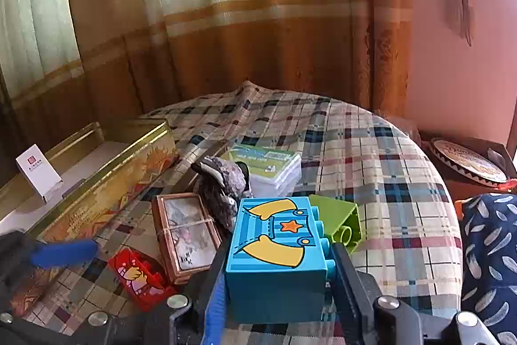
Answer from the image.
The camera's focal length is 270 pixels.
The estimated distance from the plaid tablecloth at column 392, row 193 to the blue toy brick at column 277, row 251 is 14.0 centimeters.
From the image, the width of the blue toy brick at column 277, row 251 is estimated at 3.9 centimeters.
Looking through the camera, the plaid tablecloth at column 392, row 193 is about 21.1 centimeters away.
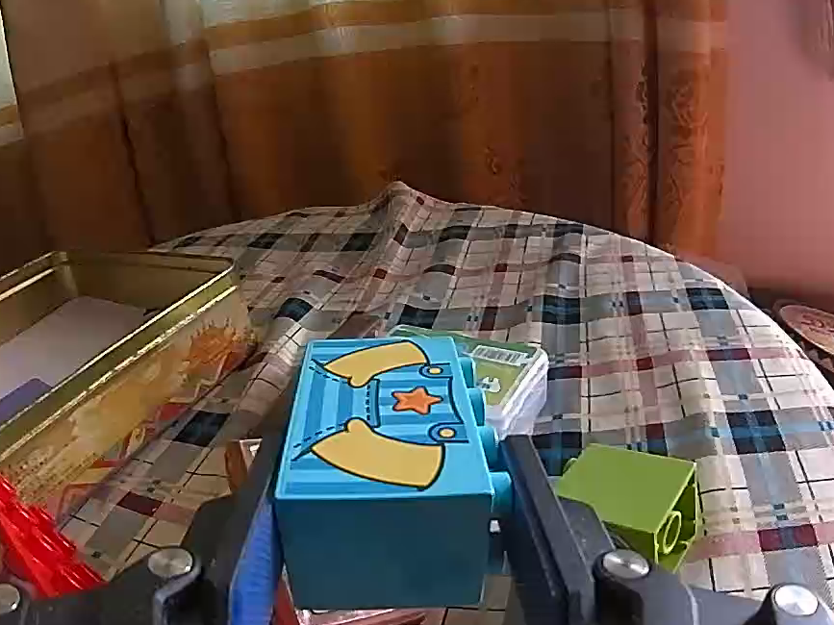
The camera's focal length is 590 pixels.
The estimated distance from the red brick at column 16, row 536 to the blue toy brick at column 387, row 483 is 8.5 centimeters.
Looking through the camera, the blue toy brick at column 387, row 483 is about 9.9 centimeters away.
